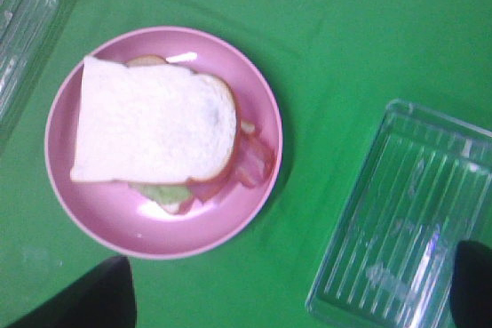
Measure how far the bread at pixel <158, 124> is from the gripper's fingertips. Measure in centimeters. Format: JSON
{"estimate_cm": 26.3}

Suppose you drive the end effector forward by 60 centimeters. Would you still come up short of the plate at pixel <111, 212>? Format: JSON
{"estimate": false}

How far left/right must the TCP travel to sit in line with the plate at pixel <111, 212> in centimeters? Format: JSON Use signs: + is right.
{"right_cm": -14.8}

